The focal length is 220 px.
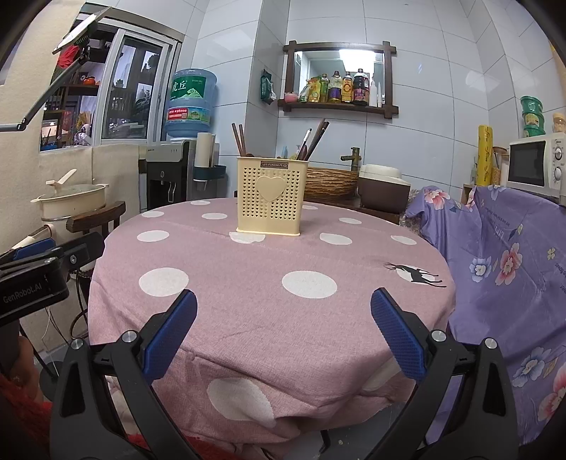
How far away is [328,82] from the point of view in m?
1.116

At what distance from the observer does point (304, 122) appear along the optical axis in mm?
1303

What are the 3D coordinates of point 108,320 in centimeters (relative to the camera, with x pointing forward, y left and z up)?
(16.8, 19.6, -10.3)

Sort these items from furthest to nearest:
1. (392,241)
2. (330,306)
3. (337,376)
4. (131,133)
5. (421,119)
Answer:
(421,119)
(131,133)
(392,241)
(330,306)
(337,376)

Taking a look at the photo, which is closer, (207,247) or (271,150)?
(207,247)

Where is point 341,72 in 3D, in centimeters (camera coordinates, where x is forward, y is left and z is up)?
(109.8, -37.3, 99.7)

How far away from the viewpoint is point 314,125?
128.4 cm

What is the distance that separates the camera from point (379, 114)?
1.113 meters

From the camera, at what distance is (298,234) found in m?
0.452

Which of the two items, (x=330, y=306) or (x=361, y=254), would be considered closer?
(x=330, y=306)

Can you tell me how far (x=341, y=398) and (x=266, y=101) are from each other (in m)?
1.315

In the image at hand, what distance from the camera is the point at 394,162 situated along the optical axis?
1155 mm

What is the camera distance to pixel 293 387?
5.29 inches

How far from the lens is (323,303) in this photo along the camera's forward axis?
0.233 metres

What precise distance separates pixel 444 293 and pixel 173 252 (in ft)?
1.399

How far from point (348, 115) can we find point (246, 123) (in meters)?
0.642

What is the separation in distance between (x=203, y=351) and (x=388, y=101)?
141.7 cm

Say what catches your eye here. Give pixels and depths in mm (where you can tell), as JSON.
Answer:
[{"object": "cream perforated utensil holder", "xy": [270, 196], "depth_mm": 422}, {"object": "wall shelf", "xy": [339, 103], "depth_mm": 1111}, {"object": "purple flowered cloth", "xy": [502, 269]}, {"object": "microwave", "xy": [534, 164]}, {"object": "pink dotted cloth", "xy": [269, 283], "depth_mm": 266}]
